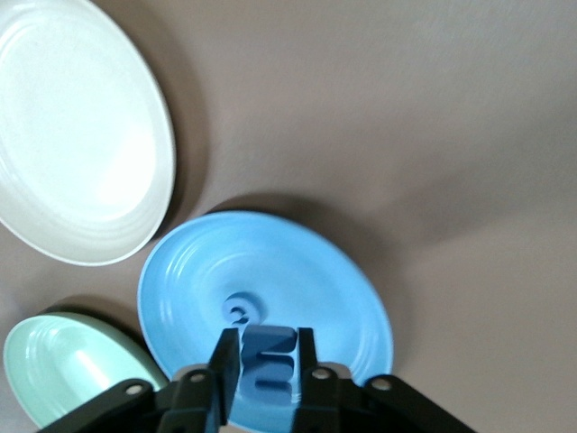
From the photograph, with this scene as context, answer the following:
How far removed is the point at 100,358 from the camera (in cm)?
35.7

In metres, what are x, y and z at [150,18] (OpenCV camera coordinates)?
(-0.094, -0.134, 0.232)

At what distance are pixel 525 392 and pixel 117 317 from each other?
1.161 ft

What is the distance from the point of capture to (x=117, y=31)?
0.227 meters

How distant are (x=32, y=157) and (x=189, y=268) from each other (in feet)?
0.559

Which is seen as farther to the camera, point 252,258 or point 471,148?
point 252,258

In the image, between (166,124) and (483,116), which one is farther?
(166,124)

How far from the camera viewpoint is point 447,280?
23.7 cm

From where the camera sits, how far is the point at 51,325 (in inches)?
13.50

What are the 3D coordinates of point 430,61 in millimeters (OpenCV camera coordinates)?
(79, -88, 195)

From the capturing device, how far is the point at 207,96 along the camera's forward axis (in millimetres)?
239

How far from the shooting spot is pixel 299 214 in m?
0.249

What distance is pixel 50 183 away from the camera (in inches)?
11.89

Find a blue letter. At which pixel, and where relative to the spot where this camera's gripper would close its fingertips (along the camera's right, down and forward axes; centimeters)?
(271, 360), offset (0.2, 0.3, -1.1)

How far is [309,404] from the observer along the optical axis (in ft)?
0.316

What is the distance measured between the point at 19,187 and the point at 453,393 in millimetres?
406

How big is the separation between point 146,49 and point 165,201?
10.7 cm
